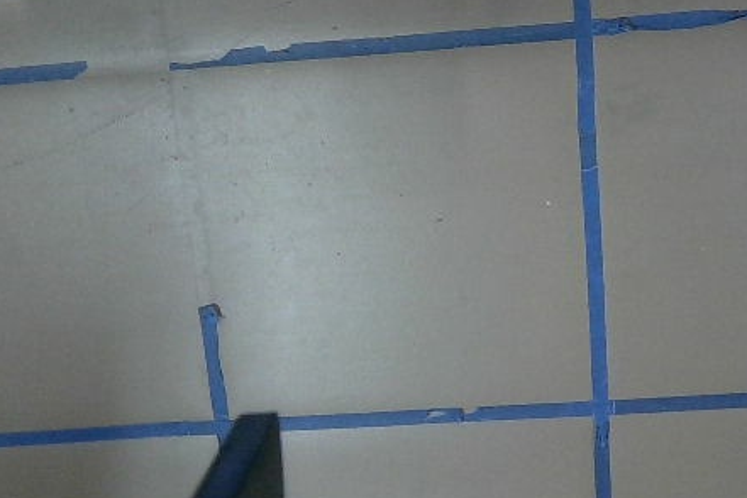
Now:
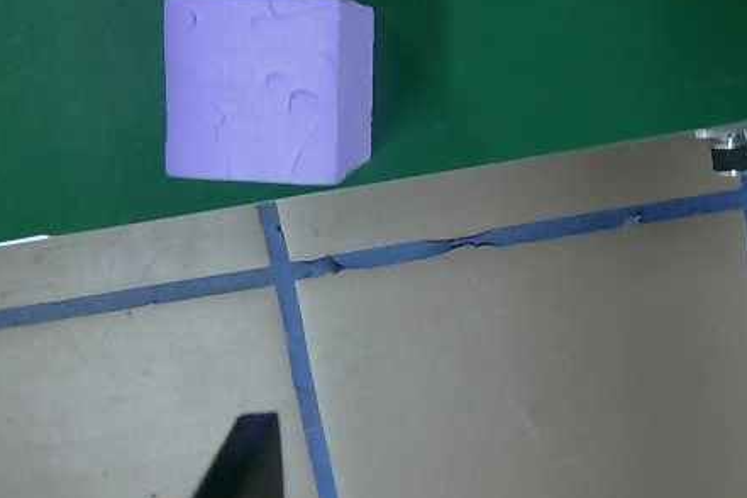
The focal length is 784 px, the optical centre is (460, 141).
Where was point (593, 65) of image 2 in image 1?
out of view
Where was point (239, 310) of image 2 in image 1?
[540, 58]
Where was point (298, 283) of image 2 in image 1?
[596, 39]
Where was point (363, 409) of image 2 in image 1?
[634, 156]
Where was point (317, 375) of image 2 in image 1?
[599, 122]
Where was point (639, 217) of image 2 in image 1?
out of view
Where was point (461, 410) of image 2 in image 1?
[720, 164]
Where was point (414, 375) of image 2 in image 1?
[683, 129]
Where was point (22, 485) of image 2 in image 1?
[325, 201]
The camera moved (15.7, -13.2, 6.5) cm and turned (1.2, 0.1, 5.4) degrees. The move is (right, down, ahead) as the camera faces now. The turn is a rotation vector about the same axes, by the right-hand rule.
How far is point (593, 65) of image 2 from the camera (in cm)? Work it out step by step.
Match in image 1: out of view, so can't triangulate
Depth by eye ≈ 30.8 cm
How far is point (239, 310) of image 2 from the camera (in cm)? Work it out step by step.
Match in image 1: (540, 58)
Lens distortion: small
Without the rotation = (540, 58) rotated by (-1.2, -0.1, -5.4) degrees = (531, 67)
Parallax in x = 531 - 239 = 292 px
Pixels from centre = 531 - 460 = 71 px
Depth = (focal length · move right - pixels from centre · move ahead) / parallax = (784 · 15.7 - 71 · 6.5) / 292 = (12308.8 - 461.5) / 292 = 11847.3 / 292 = 40.6 cm
